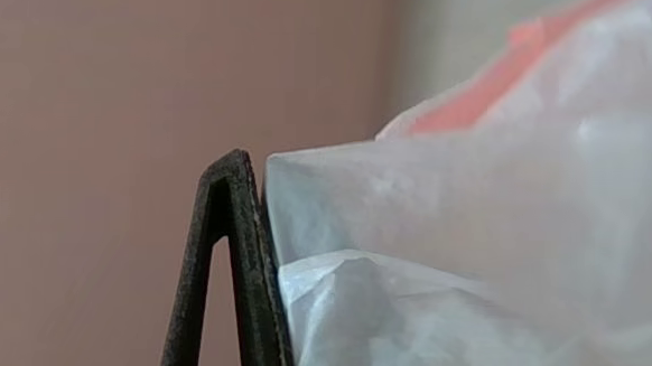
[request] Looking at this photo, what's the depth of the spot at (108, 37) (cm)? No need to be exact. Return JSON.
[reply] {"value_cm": 81}
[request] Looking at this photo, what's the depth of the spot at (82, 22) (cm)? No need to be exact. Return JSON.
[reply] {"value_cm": 79}
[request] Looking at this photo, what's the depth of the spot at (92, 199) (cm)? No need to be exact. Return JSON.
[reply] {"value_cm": 81}
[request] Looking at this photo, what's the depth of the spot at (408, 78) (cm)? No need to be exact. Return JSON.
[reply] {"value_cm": 111}
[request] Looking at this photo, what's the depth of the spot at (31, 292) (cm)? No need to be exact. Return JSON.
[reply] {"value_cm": 77}
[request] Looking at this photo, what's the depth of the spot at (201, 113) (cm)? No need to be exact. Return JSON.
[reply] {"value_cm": 90}
